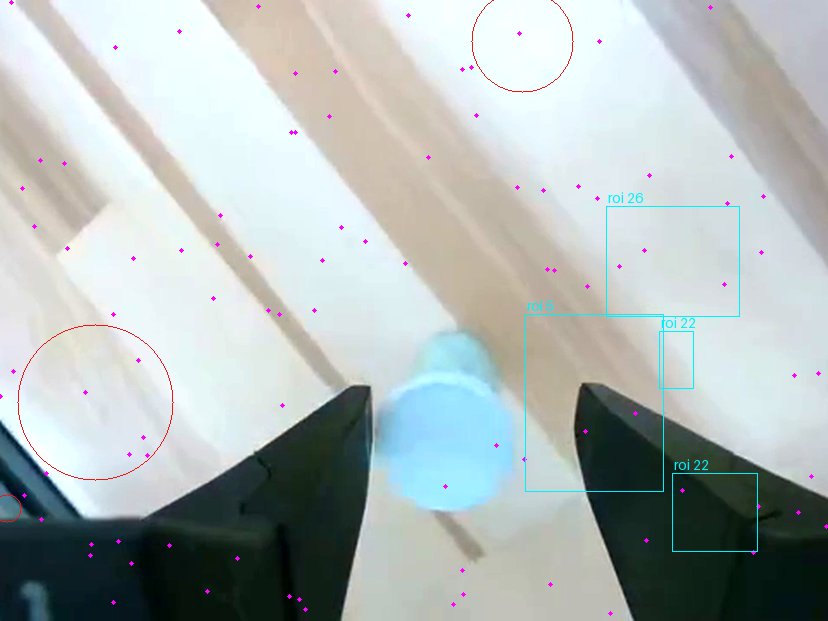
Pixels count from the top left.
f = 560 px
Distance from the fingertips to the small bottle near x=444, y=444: one centimetre.
